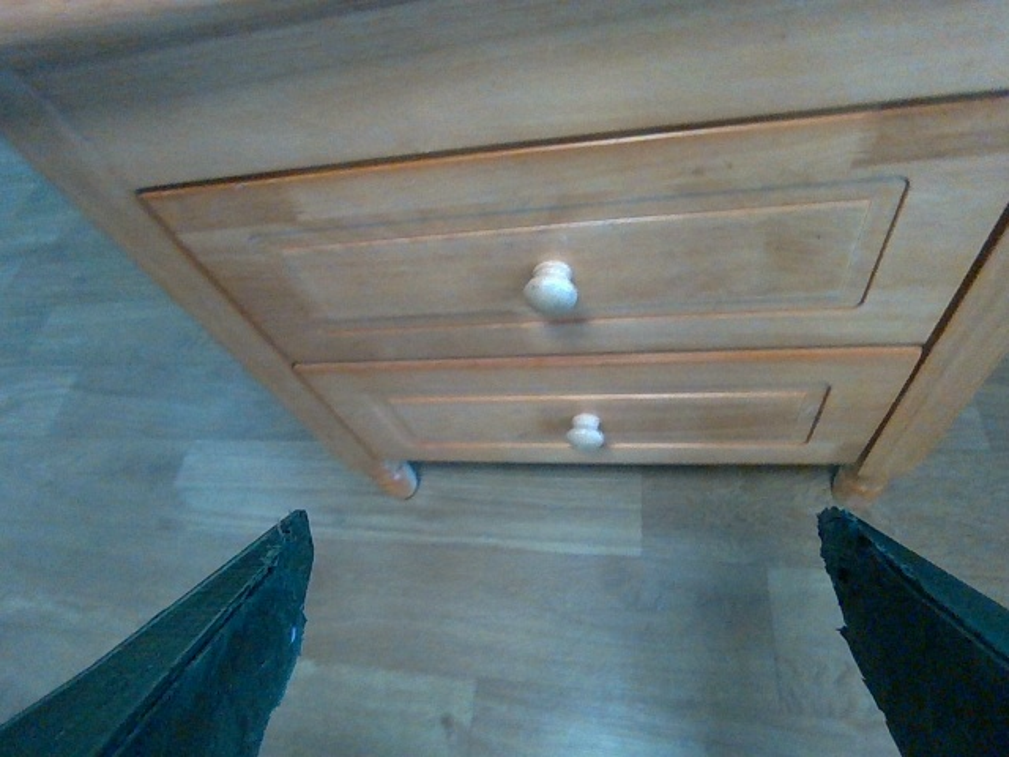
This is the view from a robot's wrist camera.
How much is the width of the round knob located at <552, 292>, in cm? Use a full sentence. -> From the image, the width of the round knob located at <552, 292> is estimated at 2.2 cm.
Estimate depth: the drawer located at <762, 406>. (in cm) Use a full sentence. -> Relative to the camera, the drawer located at <762, 406> sits at a depth of 38.7 cm.
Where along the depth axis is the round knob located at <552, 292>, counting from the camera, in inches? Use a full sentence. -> The round knob located at <552, 292> appears at a camera distance of 11.3 in.
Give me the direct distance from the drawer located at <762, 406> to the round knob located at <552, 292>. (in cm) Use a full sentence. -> Measured in 3D, the distance from the drawer located at <762, 406> to the round knob located at <552, 292> is 17.9 cm.
